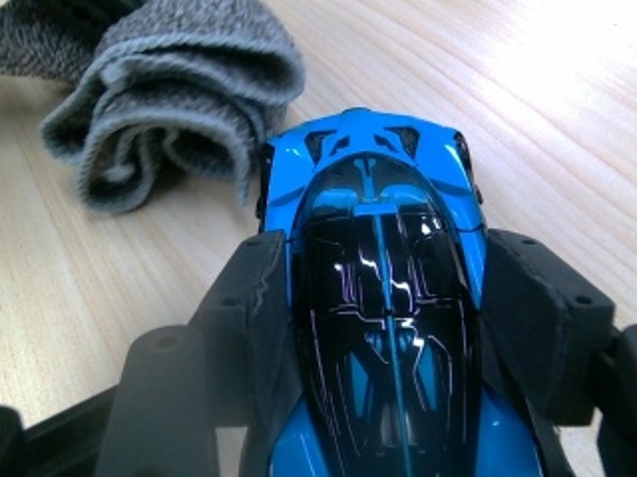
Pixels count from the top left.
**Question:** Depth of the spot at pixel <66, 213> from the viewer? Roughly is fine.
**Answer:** 17 centimetres

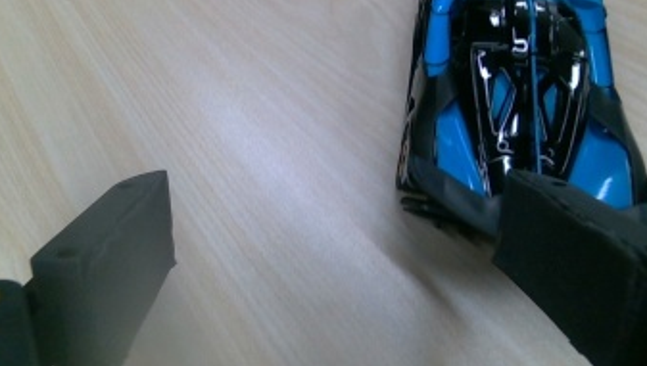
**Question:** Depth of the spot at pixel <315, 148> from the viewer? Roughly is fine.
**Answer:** 16 centimetres

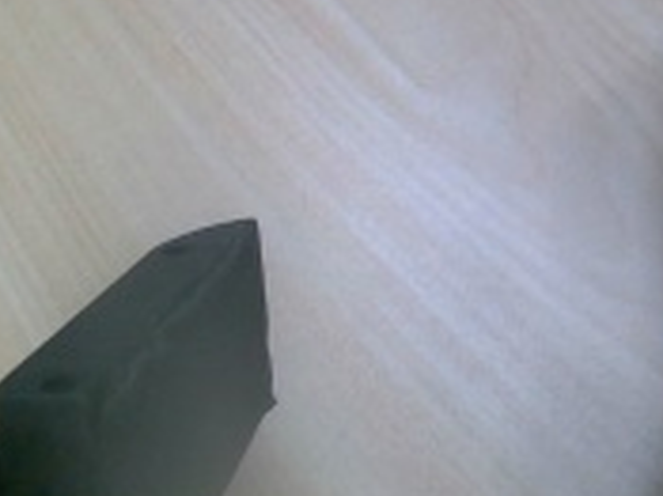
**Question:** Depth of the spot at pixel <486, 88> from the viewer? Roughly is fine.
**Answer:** 17 centimetres

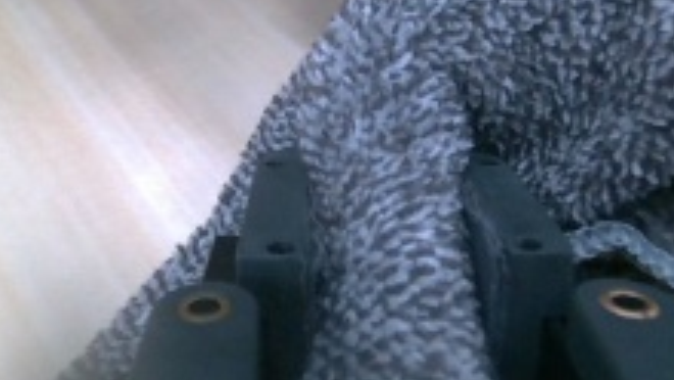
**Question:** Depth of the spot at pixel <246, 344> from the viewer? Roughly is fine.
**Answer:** 6 centimetres

